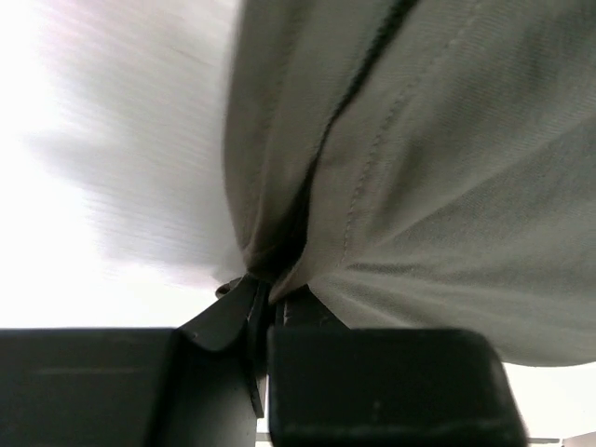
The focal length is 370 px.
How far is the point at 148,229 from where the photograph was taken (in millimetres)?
130

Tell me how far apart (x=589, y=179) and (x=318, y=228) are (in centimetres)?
9.5

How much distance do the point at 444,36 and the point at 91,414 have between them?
0.325ft

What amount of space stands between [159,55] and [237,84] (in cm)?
1.9

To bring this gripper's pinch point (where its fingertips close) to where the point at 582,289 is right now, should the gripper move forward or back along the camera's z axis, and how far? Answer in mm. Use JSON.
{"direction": "forward", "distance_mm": 29}

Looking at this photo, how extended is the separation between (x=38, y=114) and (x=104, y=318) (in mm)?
110

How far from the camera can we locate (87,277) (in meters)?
0.148

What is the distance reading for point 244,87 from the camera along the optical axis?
0.093 meters

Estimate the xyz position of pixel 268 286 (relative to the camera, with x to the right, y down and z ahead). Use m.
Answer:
(-0.007, 0.018, 0.111)

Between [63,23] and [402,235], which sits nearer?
[63,23]

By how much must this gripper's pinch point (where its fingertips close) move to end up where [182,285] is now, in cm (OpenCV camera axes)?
(-4.2, 0.9, 0.9)

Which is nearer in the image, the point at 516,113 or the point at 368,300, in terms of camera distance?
the point at 516,113

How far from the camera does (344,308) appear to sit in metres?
0.166

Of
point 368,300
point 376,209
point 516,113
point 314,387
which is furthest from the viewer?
point 368,300

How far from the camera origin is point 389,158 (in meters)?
0.110

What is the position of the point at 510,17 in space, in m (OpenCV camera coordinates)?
(0.051, -0.049, 0.084)

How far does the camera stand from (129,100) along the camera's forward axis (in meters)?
0.093

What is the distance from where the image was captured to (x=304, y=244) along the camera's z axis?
13.0 centimetres

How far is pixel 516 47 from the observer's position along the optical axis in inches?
3.52

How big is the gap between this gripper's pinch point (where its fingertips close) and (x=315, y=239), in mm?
32

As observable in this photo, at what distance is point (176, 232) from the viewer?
132 mm

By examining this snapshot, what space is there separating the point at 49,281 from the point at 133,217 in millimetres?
56

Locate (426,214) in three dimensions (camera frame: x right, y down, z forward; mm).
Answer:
(47, -4, 127)

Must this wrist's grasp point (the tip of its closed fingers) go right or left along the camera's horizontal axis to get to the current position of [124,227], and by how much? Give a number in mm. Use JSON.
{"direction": "left", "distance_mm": 53}

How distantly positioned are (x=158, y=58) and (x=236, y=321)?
6.4cm

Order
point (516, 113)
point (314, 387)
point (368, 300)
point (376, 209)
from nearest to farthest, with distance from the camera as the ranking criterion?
point (314, 387), point (516, 113), point (376, 209), point (368, 300)

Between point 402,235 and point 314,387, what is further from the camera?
point 402,235
